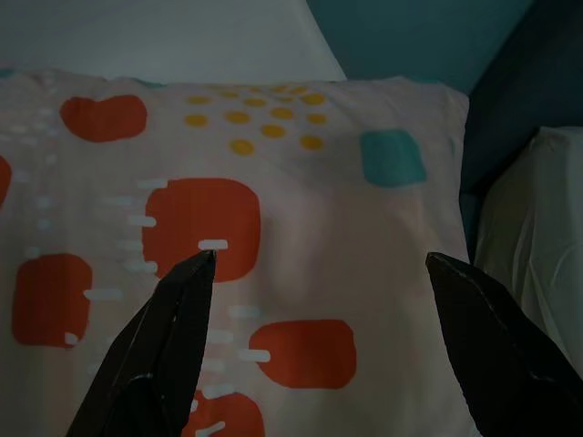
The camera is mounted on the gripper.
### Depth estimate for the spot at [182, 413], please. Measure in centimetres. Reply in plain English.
The distance between the lens and the spot at [182, 413] is 8.0 cm.

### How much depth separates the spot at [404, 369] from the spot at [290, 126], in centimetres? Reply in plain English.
Along the depth axis, the spot at [290, 126] lies beyond the spot at [404, 369] by 5.9 cm.

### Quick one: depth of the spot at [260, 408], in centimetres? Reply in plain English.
In this image, the depth of the spot at [260, 408] is roughly 19.2 cm.

